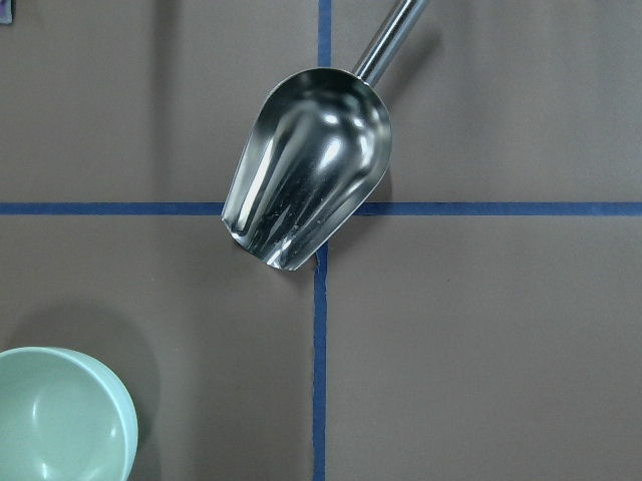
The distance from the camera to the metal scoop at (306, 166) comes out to 340 millimetres.
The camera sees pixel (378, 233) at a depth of 354 millimetres.
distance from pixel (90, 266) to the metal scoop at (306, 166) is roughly 194 millimetres
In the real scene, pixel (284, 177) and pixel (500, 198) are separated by 162 millimetres, point to point.
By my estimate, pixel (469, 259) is 347 millimetres from the camera.
